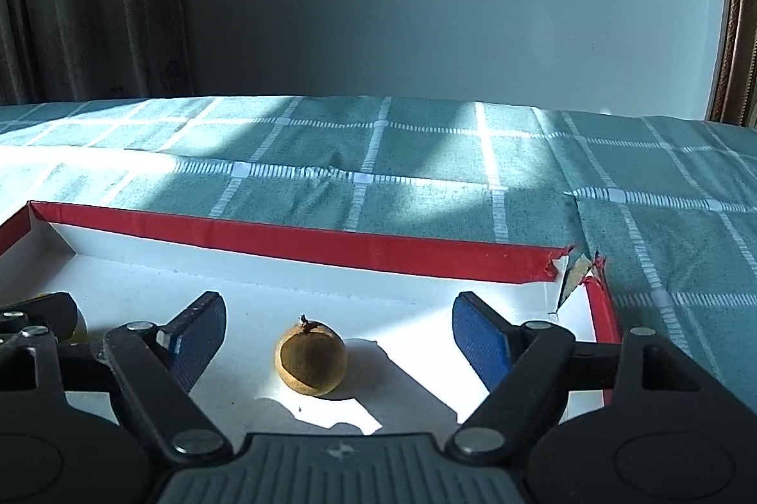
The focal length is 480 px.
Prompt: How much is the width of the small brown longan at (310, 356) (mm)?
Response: Close to 29 millimetres.

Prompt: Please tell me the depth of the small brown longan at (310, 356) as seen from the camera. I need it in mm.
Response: About 177 millimetres.

